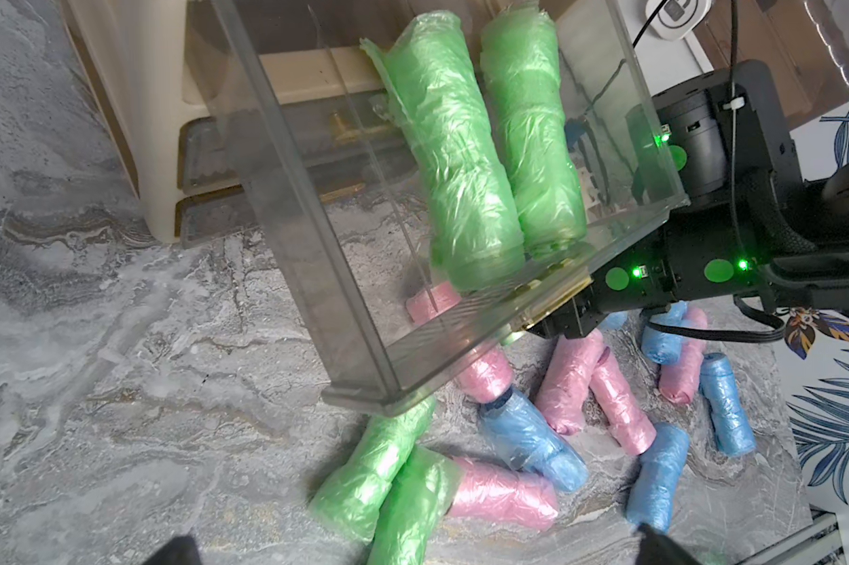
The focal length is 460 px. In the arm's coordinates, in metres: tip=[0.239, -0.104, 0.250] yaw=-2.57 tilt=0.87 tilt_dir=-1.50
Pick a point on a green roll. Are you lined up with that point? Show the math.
Green roll: at (426, 483)
Going straight down, the gripper lands at: (239, 476)
Error right in the picture ≈ 0.119 m
Error up in the picture ≈ -0.007 m
Picture right, in the arm's axes = (cos(yaw), sin(yaw)) = (cos(-2.57), sin(-2.57)) = (-0.841, -0.541)
Picture up, in the arm's axes = (-sin(yaw), cos(yaw)) = (0.541, -0.841)
Move = error right * picture right + error up * picture up = 0.119 * (-0.841, -0.541) + (-0.007) * (0.541, -0.841) = (-0.104, -0.058) m
Target = tip + move = (0.239, -0.104) + (-0.104, -0.058) = (0.135, -0.162) m
Length of the move = sqrt((-0.104)^2 + (-0.058)^2) = 0.119 m
Lined up (within 0.02 m)? 0.119 >= 0.02, so no
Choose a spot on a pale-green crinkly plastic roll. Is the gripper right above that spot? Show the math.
Pale-green crinkly plastic roll: at (521, 45)
Going straight down, the gripper lands at: (239, 476)
Error right in the picture ≈ 0.079 m
Error up in the picture ≈ 0.193 m
Picture right, in the arm's axes = (cos(yaw), sin(yaw)) = (cos(-2.57), sin(-2.57)) = (-0.841, -0.541)
Picture up, in the arm's axes = (-sin(yaw), cos(yaw)) = (0.541, -0.841)
Move = error right * picture right + error up * picture up = 0.079 * (-0.841, -0.541) + 0.193 * (0.541, -0.841) = (0.038, -0.205) m
Target = tip + move = (0.239, -0.104) + (0.038, -0.205) = (0.277, -0.309) m
Length of the move = sqrt(0.038^2 + (-0.205)^2) = 0.208 m
Lined up (within 0.02 m)? 0.208 >= 0.02, so no
